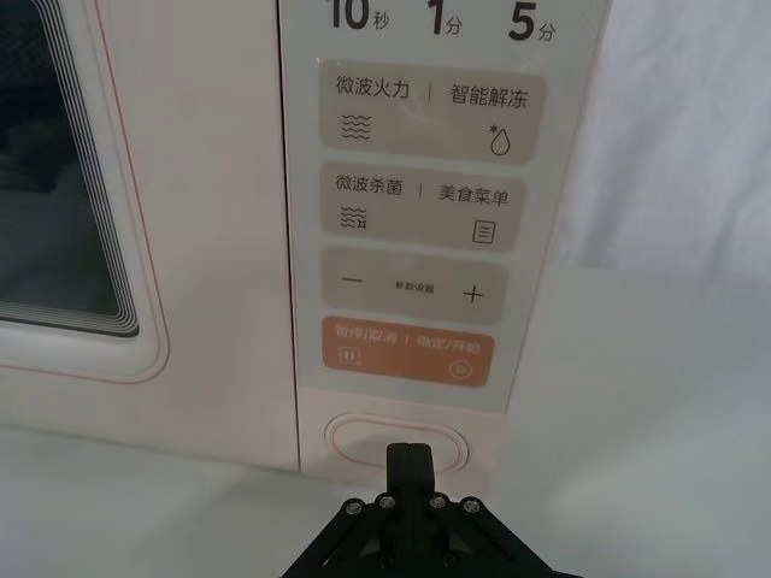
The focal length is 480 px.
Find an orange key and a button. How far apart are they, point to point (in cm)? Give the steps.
Orange key: at (407, 351), depth ≈ 16.5 cm
Button: at (366, 438), depth ≈ 19.0 cm
Difference in the image plane ≈ 4.1 cm
Depth difference = 19.0 − 16.5 = 2.5 cm
Total distance = √(difference in the image plane² + depth difference²) = √(4.1² + 2.5²) = 4.8 cm
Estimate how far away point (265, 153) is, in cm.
13.7
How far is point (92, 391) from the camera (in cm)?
20.2
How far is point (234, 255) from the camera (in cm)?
15.7
